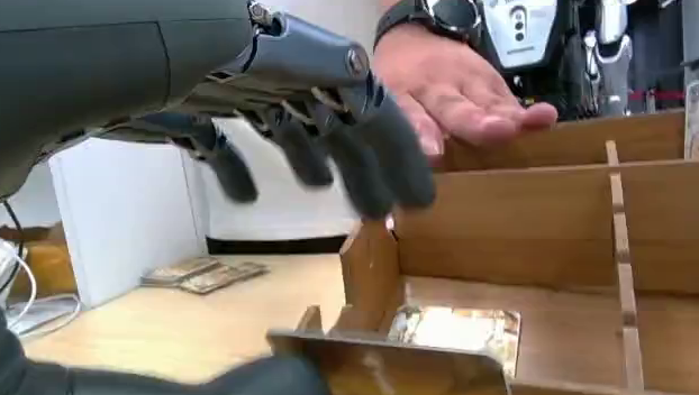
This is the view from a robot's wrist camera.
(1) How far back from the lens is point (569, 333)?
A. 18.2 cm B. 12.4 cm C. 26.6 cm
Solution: A
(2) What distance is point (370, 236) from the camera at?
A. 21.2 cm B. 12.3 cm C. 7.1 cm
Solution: A
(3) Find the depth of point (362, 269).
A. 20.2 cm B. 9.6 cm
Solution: A
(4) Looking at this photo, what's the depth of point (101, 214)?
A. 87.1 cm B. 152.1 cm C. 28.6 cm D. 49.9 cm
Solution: D
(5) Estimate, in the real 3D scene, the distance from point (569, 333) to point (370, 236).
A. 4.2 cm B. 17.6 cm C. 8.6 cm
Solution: C
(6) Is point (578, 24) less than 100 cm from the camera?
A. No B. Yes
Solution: A
